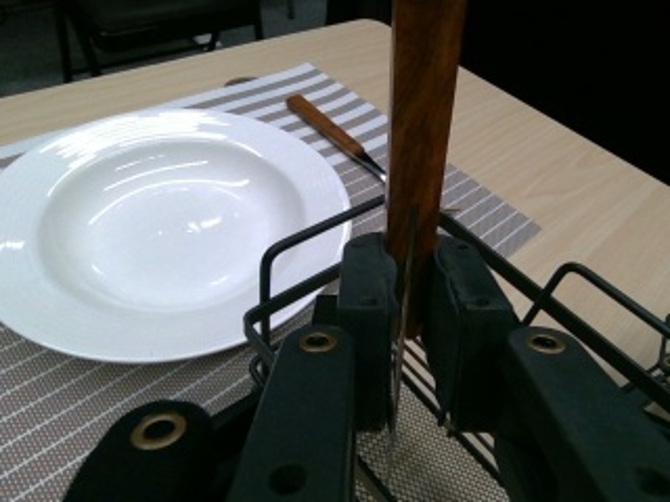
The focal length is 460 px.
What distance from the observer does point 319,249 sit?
269mm

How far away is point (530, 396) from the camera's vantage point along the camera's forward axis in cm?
6.2

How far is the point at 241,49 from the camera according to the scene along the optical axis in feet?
1.629

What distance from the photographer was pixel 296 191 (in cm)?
31.0

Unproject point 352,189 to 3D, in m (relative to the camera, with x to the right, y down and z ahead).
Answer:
(0.014, -0.048, 0.354)

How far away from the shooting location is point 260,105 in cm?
42.3

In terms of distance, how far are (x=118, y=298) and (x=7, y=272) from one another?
0.052 m

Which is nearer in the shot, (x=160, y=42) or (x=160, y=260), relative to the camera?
(x=160, y=260)

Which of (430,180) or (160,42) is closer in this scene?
(430,180)

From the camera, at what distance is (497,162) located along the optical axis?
40.4 cm

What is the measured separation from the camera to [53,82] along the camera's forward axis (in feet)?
5.053

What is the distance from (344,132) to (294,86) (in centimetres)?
9.9

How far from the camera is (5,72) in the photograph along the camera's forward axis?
1.554 meters

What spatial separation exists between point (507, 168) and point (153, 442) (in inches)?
15.63

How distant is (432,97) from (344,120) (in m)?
0.360

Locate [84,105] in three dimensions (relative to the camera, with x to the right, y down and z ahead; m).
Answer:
(-0.211, -0.123, 0.399)

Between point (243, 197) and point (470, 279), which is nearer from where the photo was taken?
point (470, 279)
